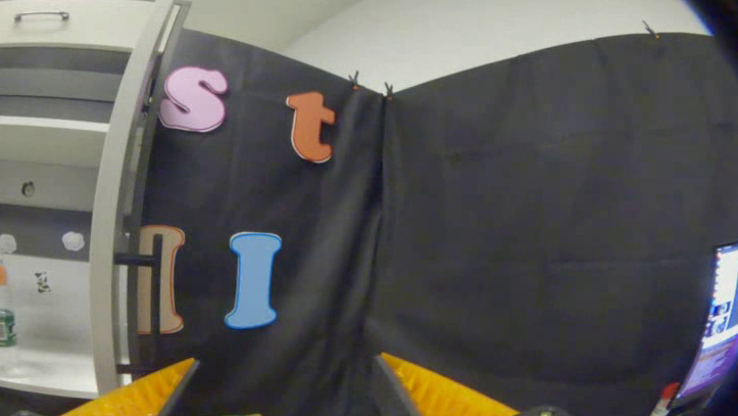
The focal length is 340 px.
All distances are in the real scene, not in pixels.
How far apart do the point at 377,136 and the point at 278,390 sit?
96.0 cm

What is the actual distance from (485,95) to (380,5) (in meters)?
1.069

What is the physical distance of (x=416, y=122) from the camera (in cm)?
104.3

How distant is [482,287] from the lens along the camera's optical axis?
2.592ft

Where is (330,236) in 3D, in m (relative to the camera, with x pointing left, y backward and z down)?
(0.110, -0.926, 0.093)

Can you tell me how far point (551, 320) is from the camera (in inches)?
25.82

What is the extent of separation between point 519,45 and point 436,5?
526mm

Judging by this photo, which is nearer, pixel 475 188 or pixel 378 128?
pixel 475 188

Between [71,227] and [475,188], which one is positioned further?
[475,188]

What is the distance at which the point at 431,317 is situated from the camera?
2.790 ft

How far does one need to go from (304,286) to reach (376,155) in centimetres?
52.5

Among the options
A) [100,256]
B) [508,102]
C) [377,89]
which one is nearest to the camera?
[100,256]

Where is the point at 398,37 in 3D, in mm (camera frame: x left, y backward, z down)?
(-191, -1343, -894)

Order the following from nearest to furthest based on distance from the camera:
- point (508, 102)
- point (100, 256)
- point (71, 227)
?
point (100, 256) < point (71, 227) < point (508, 102)

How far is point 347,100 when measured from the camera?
1067mm

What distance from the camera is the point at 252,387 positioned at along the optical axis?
71.6cm

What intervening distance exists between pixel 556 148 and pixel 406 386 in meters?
0.827

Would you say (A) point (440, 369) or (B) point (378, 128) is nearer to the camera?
(A) point (440, 369)

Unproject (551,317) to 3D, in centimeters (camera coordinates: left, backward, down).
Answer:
(-45.8, -65.9, 27.5)

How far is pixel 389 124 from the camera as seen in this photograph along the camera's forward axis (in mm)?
1119

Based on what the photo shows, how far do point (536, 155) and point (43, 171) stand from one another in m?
1.130

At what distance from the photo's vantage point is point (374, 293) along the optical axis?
3.225 ft

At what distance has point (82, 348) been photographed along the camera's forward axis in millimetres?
392
